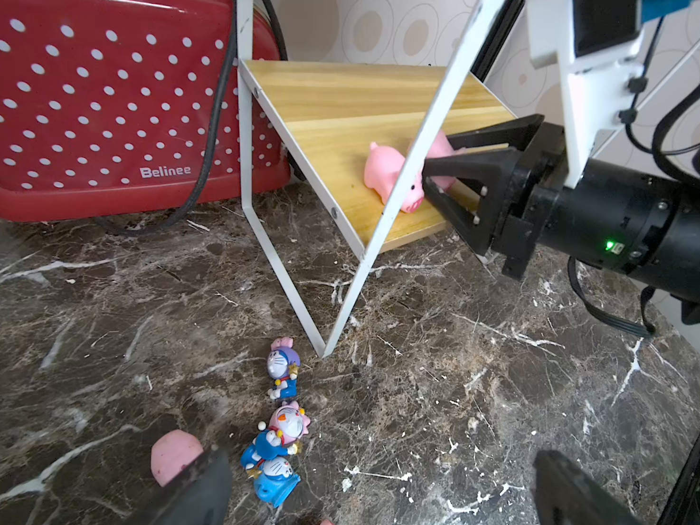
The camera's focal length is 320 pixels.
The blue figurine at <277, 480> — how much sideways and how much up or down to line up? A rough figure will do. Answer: Shift 3 inches left and 6 inches down.
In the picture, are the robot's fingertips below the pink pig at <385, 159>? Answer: Yes.
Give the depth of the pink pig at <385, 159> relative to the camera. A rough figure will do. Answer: About 8 inches.
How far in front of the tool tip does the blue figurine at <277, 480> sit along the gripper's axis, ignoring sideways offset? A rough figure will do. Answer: Approximately 3 inches.
